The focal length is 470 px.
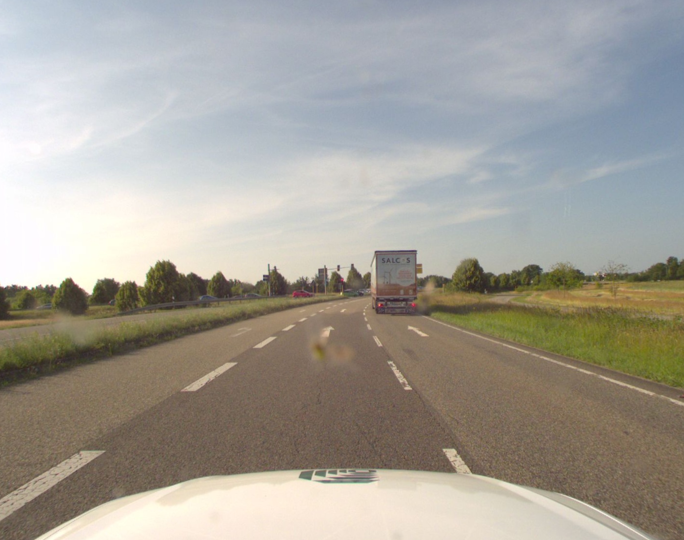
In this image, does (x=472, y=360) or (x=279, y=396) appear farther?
(x=472, y=360)

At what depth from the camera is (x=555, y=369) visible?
9084 mm

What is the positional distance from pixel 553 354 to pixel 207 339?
10519mm

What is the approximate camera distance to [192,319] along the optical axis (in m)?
20.7

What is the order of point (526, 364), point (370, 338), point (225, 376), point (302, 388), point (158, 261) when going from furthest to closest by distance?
point (158, 261) → point (370, 338) → point (526, 364) → point (225, 376) → point (302, 388)

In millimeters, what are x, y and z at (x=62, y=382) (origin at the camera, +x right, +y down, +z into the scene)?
(-4984, 1983, 8219)

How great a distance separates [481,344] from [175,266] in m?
45.4

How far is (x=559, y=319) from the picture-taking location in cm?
1971

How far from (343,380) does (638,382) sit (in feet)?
15.8

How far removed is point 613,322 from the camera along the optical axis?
17271 millimetres

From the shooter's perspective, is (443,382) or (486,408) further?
(443,382)

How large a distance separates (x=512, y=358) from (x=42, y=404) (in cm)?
894

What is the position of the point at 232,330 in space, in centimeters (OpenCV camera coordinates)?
(-468, 254, 1995)

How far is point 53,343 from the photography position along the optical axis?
11.0 metres

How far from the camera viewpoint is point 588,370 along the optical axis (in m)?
8.92

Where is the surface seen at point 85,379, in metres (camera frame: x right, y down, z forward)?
(-4.76, 2.00, 8.56)

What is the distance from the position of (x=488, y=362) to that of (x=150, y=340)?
33.5 ft

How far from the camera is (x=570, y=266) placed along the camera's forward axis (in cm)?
5746

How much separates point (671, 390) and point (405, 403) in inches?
165

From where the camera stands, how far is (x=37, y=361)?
949 centimetres

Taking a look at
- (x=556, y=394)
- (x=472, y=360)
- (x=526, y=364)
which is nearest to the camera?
(x=556, y=394)

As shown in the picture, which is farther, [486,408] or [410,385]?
[410,385]

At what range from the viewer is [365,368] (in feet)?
30.8
